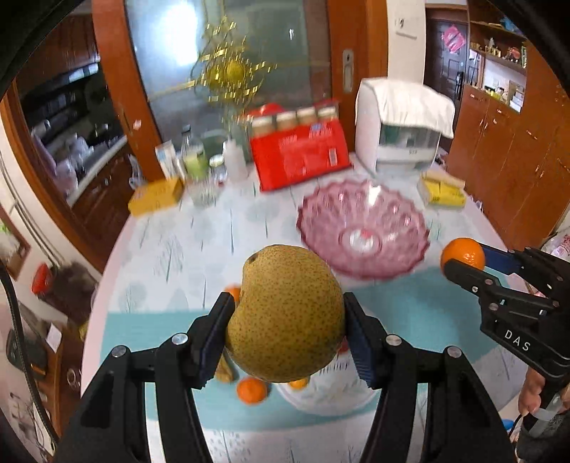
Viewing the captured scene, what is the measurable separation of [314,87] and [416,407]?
860 mm

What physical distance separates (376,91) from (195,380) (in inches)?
23.69

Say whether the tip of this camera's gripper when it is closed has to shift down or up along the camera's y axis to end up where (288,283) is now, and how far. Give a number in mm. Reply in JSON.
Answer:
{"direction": "up", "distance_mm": 17}

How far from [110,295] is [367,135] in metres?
0.82

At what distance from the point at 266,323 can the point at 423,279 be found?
0.42 metres

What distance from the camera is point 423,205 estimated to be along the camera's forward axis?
1.701 ft

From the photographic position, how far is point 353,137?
68.7 centimetres

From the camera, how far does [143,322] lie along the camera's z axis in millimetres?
371

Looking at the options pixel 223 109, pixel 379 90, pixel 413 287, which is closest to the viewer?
pixel 413 287

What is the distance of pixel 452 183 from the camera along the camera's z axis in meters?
0.47

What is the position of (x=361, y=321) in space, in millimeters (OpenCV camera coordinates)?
(33, 34, 84)

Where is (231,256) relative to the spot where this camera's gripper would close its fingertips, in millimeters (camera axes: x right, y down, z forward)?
(-114, -2, 337)

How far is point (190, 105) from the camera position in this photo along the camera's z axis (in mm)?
565

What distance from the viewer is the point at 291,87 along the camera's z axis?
0.57 meters

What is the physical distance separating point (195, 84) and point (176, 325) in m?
0.67

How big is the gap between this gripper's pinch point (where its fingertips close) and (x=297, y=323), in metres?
0.05

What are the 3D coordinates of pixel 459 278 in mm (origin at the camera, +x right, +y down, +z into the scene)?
(136, 29, 128)

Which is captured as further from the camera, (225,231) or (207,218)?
(207,218)

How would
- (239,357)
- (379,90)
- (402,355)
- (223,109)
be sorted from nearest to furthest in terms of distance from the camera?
(402,355) < (239,357) < (379,90) < (223,109)

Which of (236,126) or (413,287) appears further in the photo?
(236,126)

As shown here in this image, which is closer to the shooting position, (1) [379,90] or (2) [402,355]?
(2) [402,355]

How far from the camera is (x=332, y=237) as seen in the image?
46.3 cm

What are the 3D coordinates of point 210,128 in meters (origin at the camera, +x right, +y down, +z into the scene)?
(-0.250, -0.381, 0.643)

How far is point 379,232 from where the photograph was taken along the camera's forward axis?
1.533ft

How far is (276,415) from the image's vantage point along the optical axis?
10.14 inches

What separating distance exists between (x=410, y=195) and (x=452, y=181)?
0.14 metres

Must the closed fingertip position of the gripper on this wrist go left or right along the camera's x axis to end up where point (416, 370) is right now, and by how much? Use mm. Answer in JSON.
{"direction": "right", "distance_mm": 44}
